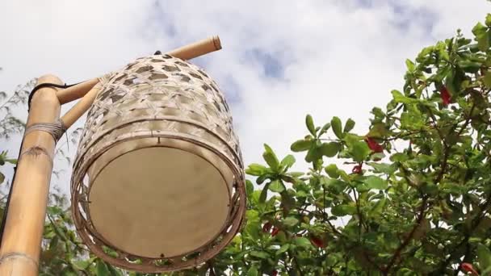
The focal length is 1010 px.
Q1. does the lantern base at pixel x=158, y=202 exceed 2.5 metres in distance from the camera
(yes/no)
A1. no

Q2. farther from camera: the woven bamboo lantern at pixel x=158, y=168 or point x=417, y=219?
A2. It would be point x=417, y=219.

